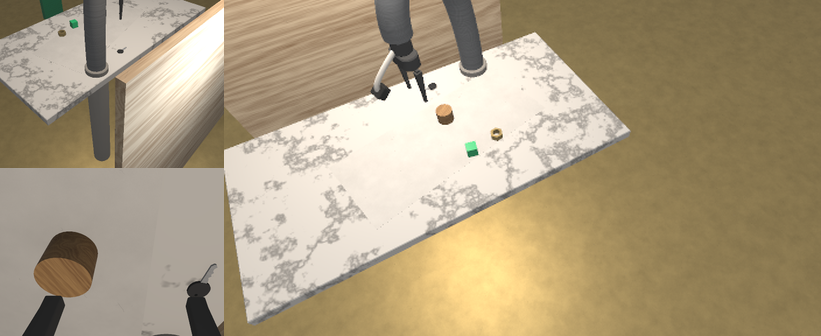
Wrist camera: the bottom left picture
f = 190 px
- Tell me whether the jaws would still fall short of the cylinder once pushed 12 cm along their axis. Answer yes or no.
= No.
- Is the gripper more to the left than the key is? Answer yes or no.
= Yes.
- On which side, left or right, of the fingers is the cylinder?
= left
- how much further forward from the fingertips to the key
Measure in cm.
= 9.1
